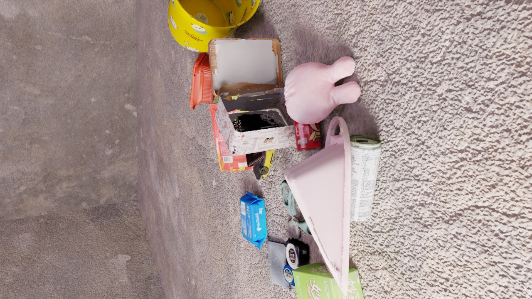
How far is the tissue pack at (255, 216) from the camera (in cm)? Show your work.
Endpoints: (251, 193), (255, 245)
Physical size ≈ 15.5 cm
Size in the image = √((255 - 251)² + (245 - 193)²) = 52 px
Focal length ≈ 380 px
Depth = focal length × physical size / size in the image = 380 × 15.5 / 52 = 113.3 cm
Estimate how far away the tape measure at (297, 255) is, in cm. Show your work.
Endpoints: (294, 238), (294, 269)
Physical size ≈ 7.6 cm
Size in the image = 269 - 238 = 31 px
Depth = focal length × physical size / size in the image = 380 × 7.6 / 31 = 93.2 cm
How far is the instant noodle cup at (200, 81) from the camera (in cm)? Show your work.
Endpoints: (202, 52), (202, 103)
Physical size ≈ 16.5 cm
Size in the image = 103 - 52 = 51 px
Depth = focal length × physical size / size in the image = 380 × 16.5 / 51 = 122.9 cm
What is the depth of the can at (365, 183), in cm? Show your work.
Endpoints: (365, 135), (366, 220)
Physical size ≈ 15.1 cm
Size in the image = √((366 - 365)² + (220 - 135)²) = 85 px
Depth = focal length × physical size / size in the image = 380 × 15.1 / 85 = 67.5 cm
